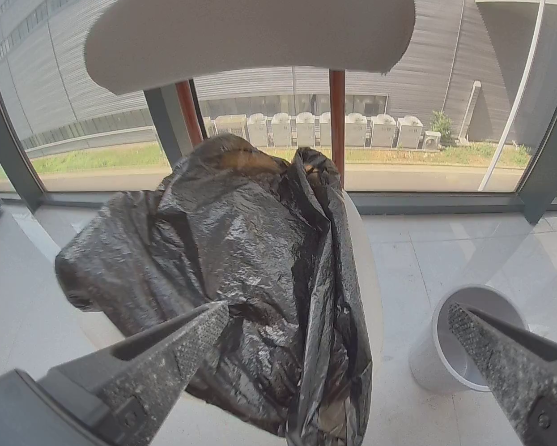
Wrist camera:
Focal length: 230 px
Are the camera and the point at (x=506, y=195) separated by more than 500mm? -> Yes
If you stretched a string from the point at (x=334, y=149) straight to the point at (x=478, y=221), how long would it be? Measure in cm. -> About 82.0cm, straight-line.
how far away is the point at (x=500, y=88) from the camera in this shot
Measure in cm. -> Approximately 48.4cm.
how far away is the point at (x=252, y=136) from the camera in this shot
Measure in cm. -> About 83.5cm from the camera.
